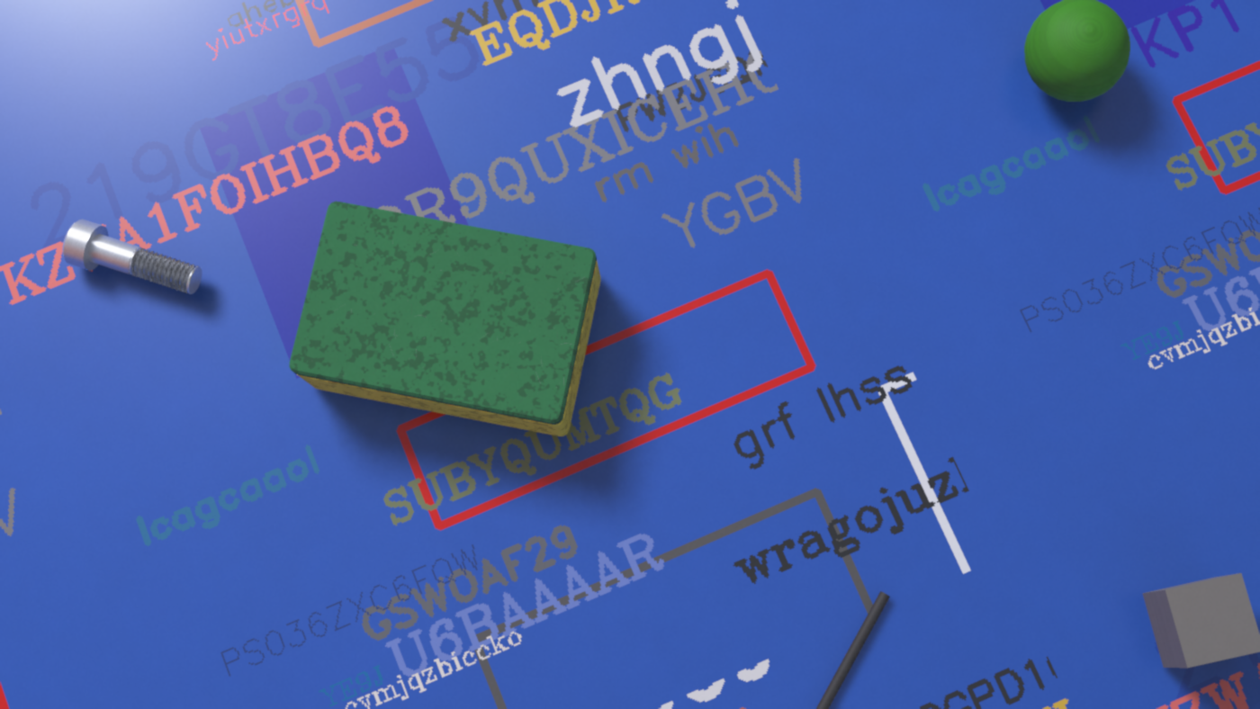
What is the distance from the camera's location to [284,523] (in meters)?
0.593

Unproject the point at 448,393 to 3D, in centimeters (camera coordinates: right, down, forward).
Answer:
(-6.7, 1.4, 56.3)

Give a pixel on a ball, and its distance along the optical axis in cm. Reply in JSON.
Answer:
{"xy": [1076, 49], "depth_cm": 57.9}

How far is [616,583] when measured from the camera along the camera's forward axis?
1.915ft

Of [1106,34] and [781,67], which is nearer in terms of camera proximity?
[1106,34]

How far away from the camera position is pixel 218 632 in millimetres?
585

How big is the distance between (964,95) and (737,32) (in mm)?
95

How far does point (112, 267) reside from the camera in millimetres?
604

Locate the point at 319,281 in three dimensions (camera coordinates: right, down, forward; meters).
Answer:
(-0.116, -0.027, 0.573)

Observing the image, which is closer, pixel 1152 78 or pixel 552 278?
pixel 552 278

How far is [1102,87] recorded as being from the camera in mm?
589

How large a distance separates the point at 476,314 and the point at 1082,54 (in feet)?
0.814

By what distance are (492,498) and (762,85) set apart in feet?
0.649

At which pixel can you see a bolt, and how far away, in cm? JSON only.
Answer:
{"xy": [126, 257], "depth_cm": 60.0}

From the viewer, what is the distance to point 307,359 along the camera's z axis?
56.7 cm

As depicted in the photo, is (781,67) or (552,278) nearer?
(552,278)

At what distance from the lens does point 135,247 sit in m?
0.603

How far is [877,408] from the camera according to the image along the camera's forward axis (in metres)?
0.593

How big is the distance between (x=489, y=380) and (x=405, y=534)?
7.4 centimetres
